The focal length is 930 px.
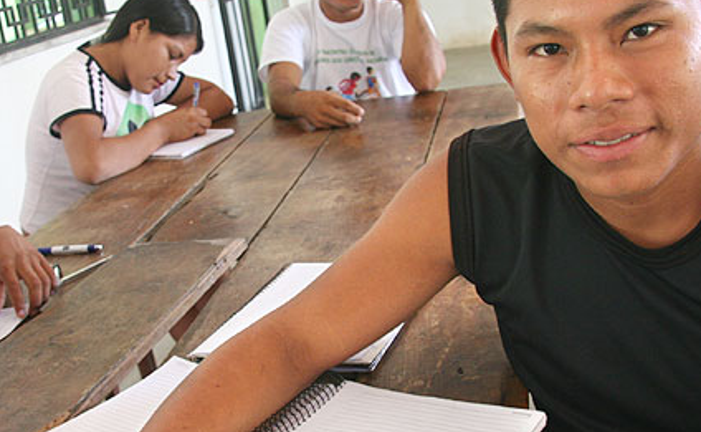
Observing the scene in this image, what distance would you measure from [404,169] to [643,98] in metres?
1.18

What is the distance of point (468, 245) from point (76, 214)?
3.99 ft

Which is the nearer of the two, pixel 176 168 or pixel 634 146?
pixel 634 146

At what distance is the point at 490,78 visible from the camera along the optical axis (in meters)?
7.05

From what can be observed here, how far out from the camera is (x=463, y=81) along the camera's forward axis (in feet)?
23.2

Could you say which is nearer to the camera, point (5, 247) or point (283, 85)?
point (5, 247)

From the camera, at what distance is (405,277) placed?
104 centimetres

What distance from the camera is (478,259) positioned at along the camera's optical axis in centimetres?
102

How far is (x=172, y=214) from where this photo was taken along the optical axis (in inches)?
75.7

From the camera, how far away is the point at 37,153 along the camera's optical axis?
2468mm

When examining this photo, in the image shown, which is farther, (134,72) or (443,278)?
(134,72)

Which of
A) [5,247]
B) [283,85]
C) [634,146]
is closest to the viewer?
[634,146]

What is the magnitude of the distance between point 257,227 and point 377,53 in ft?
4.76

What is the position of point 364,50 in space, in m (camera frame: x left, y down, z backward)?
(-0.04, -0.54, -3.08)

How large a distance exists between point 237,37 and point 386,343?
183 inches

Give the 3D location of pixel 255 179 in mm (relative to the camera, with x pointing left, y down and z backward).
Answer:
(217, -82, -2114)

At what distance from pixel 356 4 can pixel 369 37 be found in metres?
0.13

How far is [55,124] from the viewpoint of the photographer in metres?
2.35

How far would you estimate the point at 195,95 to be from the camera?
9.54ft

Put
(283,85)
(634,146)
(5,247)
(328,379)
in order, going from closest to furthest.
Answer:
(634,146), (328,379), (5,247), (283,85)

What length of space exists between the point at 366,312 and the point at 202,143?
5.20ft

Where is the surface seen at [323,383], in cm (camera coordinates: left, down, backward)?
(3, 19, -104)

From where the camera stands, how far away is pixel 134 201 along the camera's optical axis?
204 cm
